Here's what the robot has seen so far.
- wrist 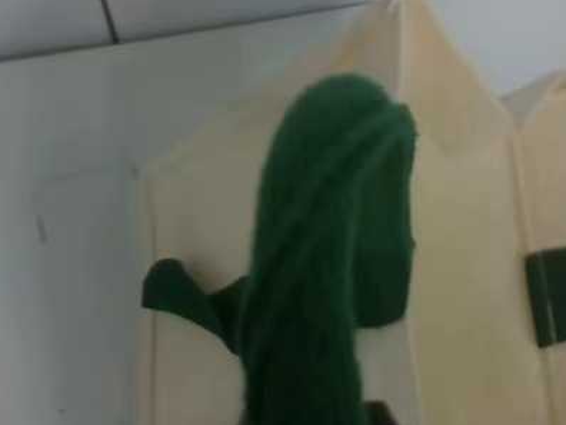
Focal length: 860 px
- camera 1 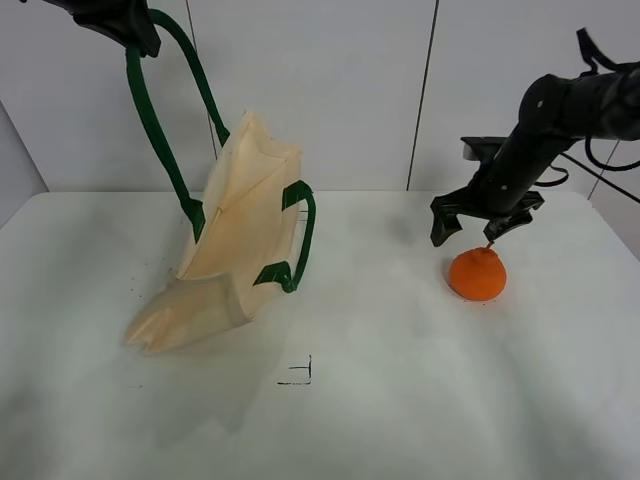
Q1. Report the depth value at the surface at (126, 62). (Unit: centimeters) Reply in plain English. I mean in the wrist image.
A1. I'd say 53.7 cm.

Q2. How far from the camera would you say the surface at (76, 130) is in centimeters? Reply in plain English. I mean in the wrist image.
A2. Around 52.5 cm.

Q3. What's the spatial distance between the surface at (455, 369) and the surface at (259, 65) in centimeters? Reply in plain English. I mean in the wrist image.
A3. That's roughly 21.8 cm.

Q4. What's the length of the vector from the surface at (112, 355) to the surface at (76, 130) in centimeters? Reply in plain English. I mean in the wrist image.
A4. I'd say 13.7 cm.

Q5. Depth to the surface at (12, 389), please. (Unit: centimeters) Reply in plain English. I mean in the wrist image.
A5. I'd say 48.2 cm.

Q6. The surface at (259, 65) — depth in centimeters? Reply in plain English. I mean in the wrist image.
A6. 53.8 cm, roughly.

